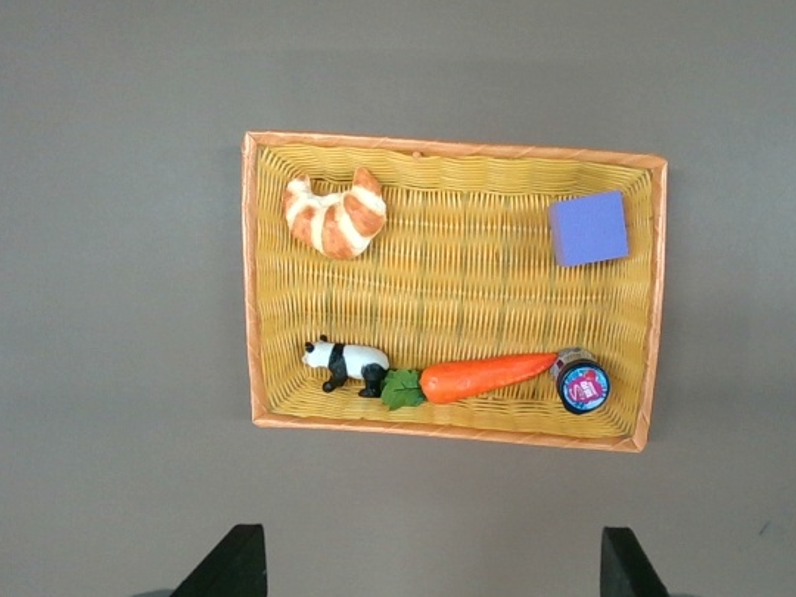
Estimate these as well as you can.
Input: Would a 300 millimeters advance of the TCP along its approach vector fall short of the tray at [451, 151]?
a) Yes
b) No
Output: a
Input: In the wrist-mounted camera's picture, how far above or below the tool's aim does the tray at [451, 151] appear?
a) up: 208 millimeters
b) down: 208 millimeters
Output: a
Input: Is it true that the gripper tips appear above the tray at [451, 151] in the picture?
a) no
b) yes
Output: a
